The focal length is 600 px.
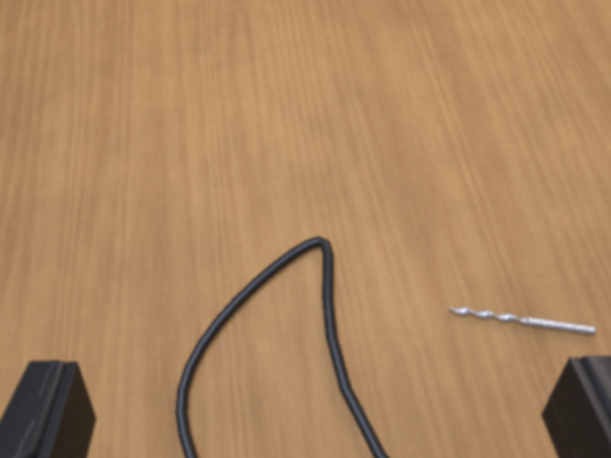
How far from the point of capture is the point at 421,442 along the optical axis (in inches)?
8.92

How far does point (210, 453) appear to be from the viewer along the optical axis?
0.234m

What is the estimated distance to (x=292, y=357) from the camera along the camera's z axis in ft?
0.814

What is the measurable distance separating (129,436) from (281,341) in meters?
0.073

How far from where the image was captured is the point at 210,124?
0.312 meters

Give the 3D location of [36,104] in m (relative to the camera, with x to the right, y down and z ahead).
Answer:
(-0.156, -0.072, 0.338)

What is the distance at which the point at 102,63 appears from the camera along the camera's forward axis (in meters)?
0.345

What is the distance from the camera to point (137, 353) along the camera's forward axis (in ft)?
0.846

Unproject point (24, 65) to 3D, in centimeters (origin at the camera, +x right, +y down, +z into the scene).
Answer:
(-17.1, -10.0, 35.5)

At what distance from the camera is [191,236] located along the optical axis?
0.282 m

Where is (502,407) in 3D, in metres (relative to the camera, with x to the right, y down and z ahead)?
(0.073, 0.066, 0.229)

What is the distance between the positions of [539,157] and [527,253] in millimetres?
49

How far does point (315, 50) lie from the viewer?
0.325 meters

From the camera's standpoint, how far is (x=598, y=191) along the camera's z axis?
0.264 m
